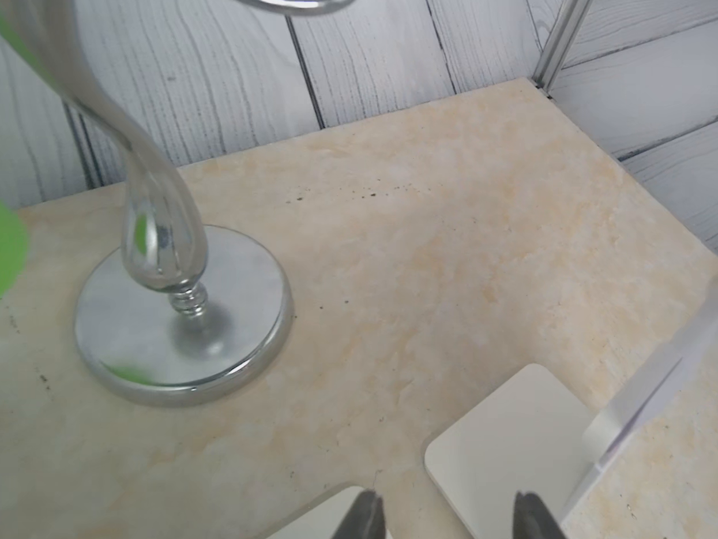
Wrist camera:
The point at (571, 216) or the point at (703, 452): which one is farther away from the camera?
The point at (571, 216)
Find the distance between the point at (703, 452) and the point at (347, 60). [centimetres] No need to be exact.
About 54 cm
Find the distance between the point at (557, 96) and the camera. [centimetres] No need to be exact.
About 66 cm
